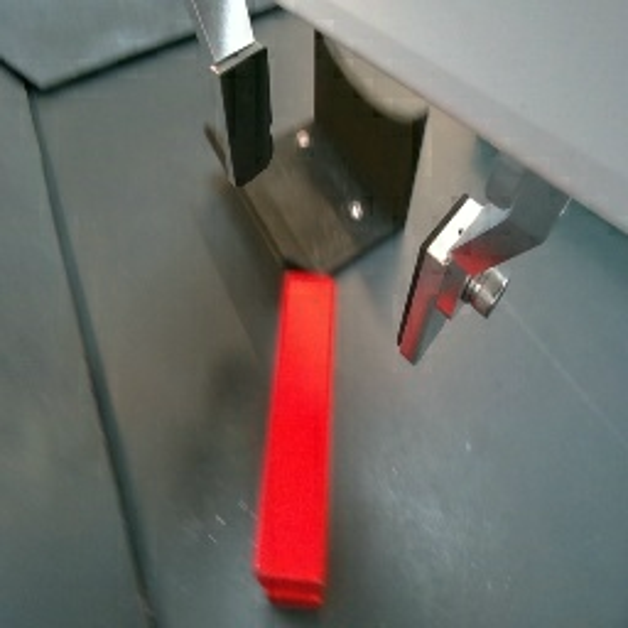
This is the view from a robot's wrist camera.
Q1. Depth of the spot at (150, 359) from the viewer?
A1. 9.5 inches.

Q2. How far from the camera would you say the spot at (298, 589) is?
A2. 5.7 inches.

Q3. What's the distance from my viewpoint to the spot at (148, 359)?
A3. 9.5 inches.

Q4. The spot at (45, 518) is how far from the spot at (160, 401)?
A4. 2.9 inches.

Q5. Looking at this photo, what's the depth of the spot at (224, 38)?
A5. 5.8 inches.

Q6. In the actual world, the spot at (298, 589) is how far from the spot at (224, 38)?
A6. 6.3 inches.

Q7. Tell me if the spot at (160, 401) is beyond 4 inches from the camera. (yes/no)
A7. Yes.

